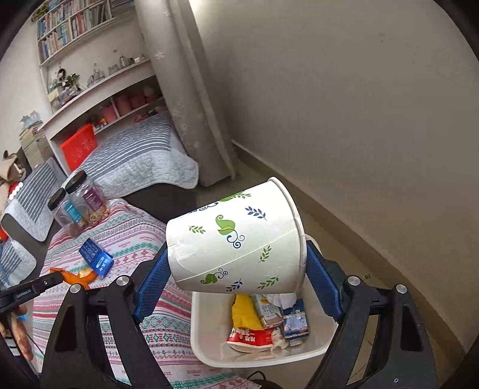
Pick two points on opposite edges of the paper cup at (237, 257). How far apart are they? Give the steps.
True size ≈ 6.4 cm
Edge pixels: (231, 194), (241, 292)
Size in pixels = √((241 - 231)² + (292 - 194)²) = 99 px
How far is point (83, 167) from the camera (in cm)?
57.4
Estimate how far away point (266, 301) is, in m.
0.413
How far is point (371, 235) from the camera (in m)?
0.426
